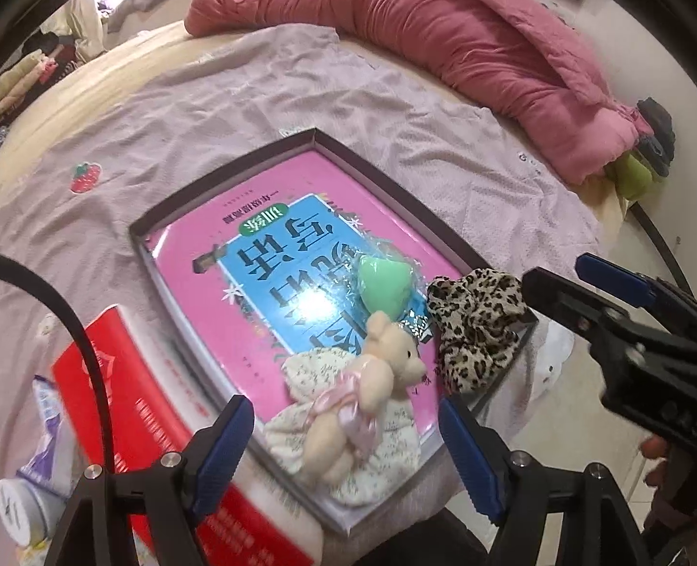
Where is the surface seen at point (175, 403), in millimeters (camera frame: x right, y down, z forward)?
(-85, 57, 119)

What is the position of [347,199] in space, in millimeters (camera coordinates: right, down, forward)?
(-1, -85, 292)

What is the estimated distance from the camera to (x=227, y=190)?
0.910 feet

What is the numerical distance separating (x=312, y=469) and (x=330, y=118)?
393 millimetres

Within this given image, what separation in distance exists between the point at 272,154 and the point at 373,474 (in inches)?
12.17

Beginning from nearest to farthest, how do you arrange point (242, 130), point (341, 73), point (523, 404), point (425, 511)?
point (425, 511) < point (523, 404) < point (242, 130) < point (341, 73)

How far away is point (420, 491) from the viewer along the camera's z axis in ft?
0.580

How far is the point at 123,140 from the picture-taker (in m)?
0.318

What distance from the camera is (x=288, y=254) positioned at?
0.252m

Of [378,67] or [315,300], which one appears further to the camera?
[378,67]

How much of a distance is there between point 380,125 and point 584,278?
309 mm

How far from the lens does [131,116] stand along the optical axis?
354 mm

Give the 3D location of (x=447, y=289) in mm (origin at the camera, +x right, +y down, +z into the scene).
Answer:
(78, 4, 226)

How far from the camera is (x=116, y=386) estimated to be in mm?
111

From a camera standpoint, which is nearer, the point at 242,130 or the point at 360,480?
the point at 360,480

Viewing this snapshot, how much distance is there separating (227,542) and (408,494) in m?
0.140

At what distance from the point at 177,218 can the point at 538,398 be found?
409 millimetres

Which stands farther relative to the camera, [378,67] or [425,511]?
[378,67]

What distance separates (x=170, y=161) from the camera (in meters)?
0.296

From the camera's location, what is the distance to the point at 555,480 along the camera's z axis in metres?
0.056

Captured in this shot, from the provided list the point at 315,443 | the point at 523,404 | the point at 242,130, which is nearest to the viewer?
the point at 315,443

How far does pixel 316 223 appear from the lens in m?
0.272

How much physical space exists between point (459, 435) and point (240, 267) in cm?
21.1
